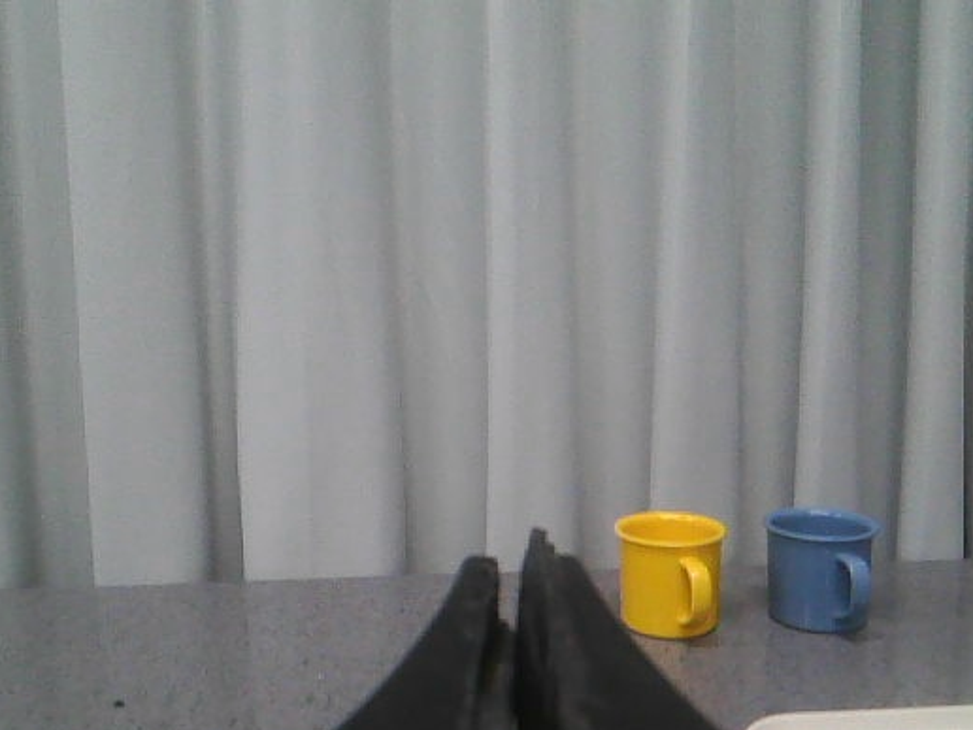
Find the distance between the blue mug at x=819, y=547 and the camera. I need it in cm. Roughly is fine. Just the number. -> 60
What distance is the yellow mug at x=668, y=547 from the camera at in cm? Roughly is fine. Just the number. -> 59
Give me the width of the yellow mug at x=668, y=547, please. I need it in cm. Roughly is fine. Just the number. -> 7
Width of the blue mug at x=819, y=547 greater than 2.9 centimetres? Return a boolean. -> true
